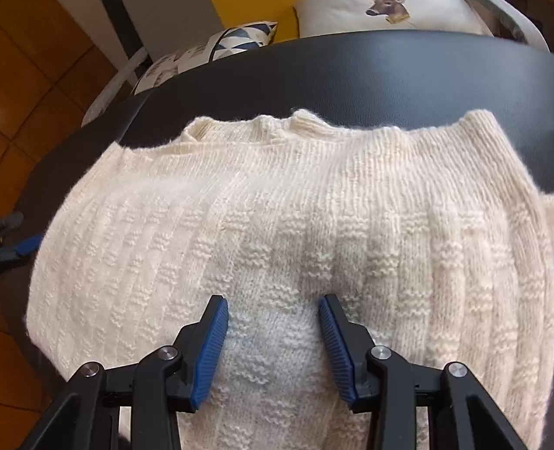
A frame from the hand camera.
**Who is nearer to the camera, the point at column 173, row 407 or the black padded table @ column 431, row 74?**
point at column 173, row 407

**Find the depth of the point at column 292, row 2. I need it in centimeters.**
61.0

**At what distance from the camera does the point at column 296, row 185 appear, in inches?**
5.9

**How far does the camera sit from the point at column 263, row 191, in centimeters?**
15.6

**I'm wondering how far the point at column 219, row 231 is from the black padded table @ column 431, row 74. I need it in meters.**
0.251

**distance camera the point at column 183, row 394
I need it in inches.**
2.4

